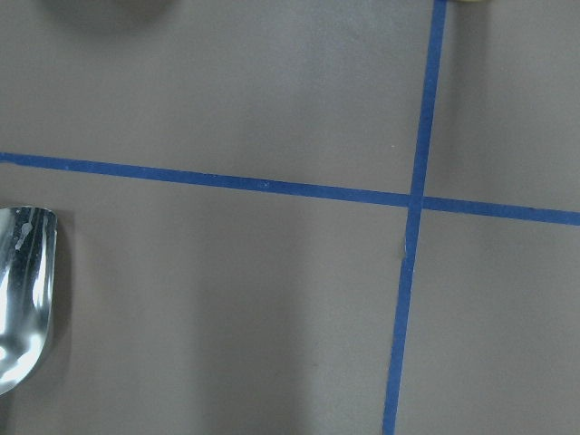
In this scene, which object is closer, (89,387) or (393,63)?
(393,63)

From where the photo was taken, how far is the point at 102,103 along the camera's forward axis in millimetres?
349

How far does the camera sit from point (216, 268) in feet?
1.127

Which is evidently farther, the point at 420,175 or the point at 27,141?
the point at 27,141

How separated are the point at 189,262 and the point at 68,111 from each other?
164mm

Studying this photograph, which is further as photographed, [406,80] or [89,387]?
[89,387]

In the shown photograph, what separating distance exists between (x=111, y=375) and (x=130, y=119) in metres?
0.216

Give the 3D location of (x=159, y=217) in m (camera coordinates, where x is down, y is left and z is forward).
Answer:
(0.001, 0.109, 0.347)

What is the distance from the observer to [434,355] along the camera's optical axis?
329 mm

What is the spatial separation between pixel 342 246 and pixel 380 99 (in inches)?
4.71

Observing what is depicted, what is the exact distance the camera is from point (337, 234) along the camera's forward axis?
1.096 ft

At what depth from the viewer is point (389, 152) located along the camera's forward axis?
0.329m

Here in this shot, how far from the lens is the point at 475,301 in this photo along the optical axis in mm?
326

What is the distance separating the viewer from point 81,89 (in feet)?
1.150

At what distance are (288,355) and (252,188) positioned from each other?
0.139 meters

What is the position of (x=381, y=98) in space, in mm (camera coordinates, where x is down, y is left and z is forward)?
(-93, -71, 329)

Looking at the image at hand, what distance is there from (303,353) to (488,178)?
0.201m

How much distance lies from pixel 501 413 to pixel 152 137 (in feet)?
1.164

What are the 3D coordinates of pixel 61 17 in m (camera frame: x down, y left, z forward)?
(-0.167, 0.193, 0.351)

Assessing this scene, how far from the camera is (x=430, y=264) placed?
32.8 cm

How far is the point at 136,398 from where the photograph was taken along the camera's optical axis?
1.153 ft
